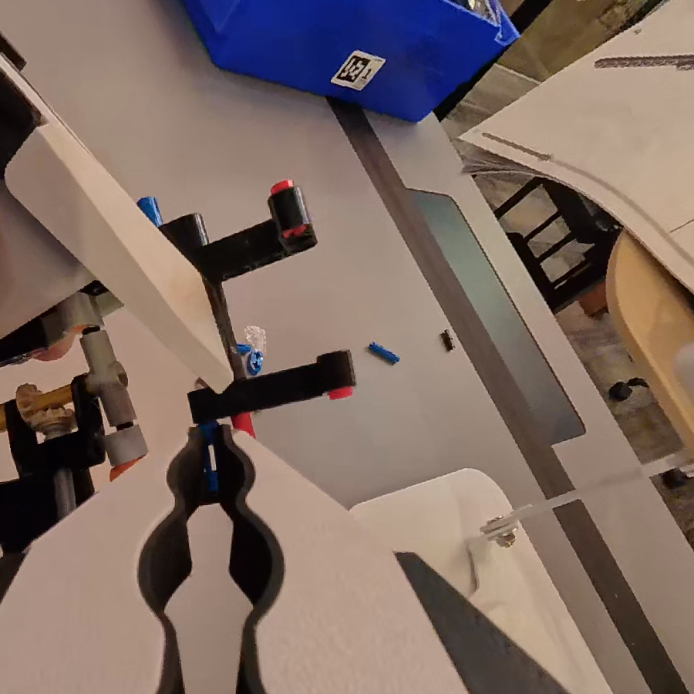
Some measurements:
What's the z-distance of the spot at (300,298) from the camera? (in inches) 16.6
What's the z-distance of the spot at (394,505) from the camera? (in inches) 14.3
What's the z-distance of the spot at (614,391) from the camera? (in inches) 101.9
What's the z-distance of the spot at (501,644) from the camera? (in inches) 3.1
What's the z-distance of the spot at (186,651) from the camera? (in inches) 9.0
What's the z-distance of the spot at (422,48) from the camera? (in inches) 24.0
